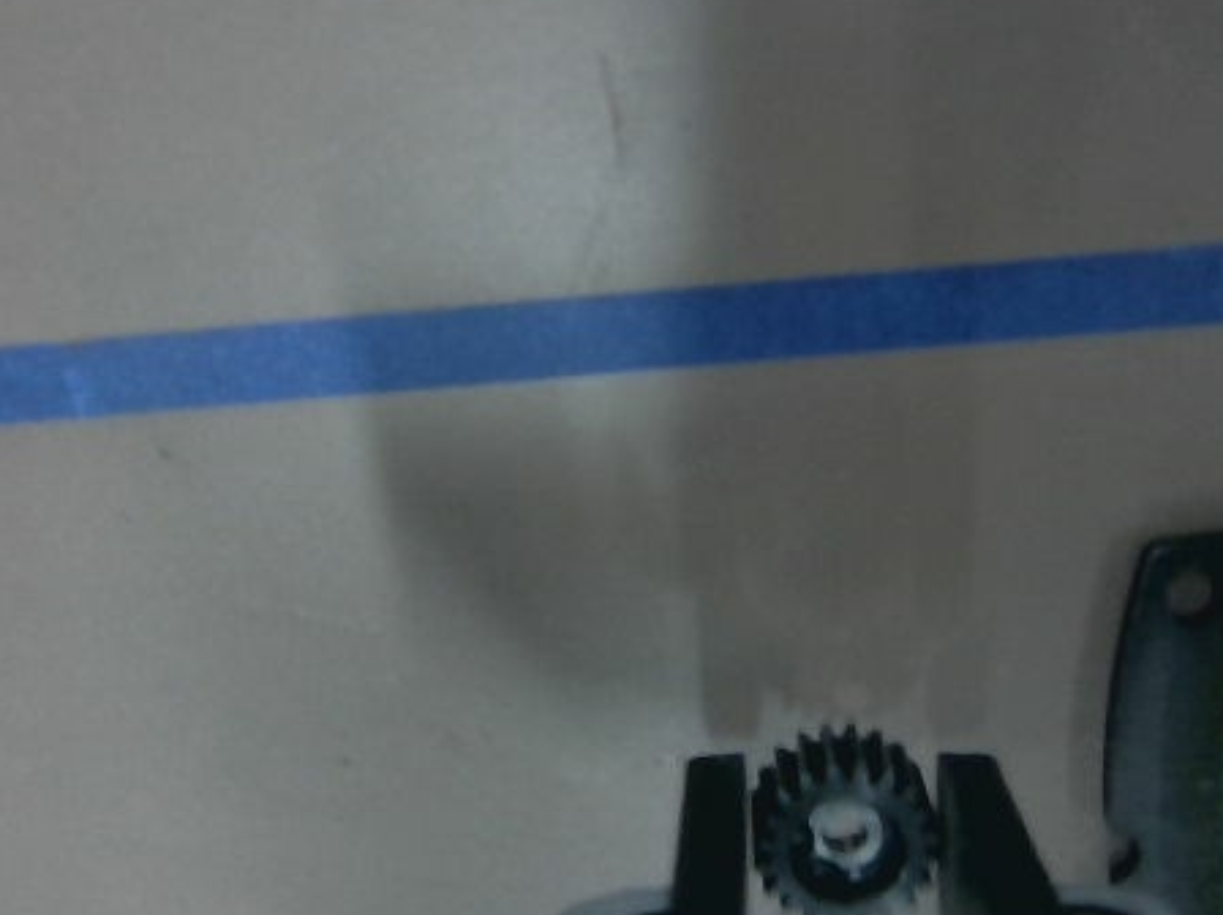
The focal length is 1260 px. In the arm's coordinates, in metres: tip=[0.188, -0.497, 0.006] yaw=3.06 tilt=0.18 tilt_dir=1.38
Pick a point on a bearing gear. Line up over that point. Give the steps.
Bearing gear: pixel (845, 826)
Spot straight below the gripper: (840, 832)
Offset right in the picture ≈ 0.001 m
Offset up in the picture ≈ 0.006 m
Picture right, in the arm's axes = (cos(yaw), sin(yaw)) = (cos(3.06), sin(3.06)) = (-0.997, 0.082)
Picture up, in the arm's axes = (-sin(yaw), cos(yaw)) = (-0.082, -0.997)
Move = offset right · picture right + offset up · picture up = 0.001 · (-0.997, 0.082) + 0.006 · (-0.082, -0.997) = (-0.001, -0.006) m
Goal = tip + move = (0.188, -0.497) + (-0.001, -0.006) = (0.187, -0.503) m
Length of the move = √((-0.001)² + (-0.006)²) = 0.006 m
Lined up before moving (within 0.02 m)? 0.006 < 0.02, so yes
